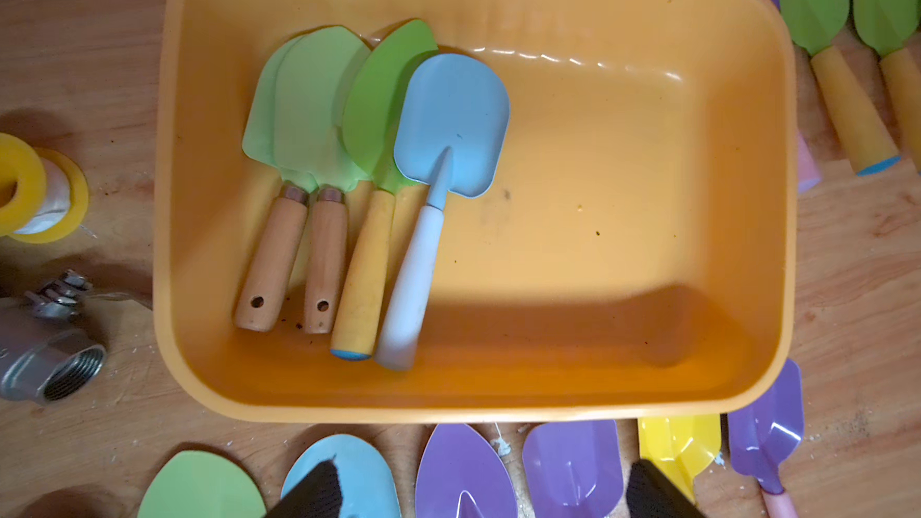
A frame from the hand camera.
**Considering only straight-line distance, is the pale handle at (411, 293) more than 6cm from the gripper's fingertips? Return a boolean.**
True

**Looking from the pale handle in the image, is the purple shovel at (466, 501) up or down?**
Down.

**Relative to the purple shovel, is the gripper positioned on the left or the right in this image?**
Right.

